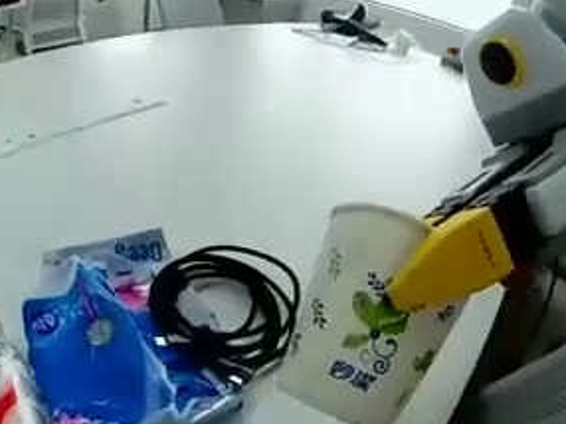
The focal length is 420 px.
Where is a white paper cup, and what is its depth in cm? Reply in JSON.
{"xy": [357, 359], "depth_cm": 14.8}
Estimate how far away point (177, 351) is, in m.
0.248
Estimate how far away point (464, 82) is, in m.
1.233
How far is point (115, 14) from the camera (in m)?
2.960
